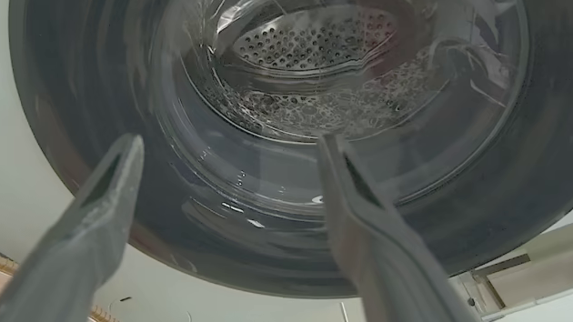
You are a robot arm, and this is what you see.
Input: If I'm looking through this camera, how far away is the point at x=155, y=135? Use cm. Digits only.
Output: 41
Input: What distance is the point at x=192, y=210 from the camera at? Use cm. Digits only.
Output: 45
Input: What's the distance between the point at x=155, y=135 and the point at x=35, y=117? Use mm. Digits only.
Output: 110
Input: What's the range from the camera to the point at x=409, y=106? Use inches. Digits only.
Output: 18
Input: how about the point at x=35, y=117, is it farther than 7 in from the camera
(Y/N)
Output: Y
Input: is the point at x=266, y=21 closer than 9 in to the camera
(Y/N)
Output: N
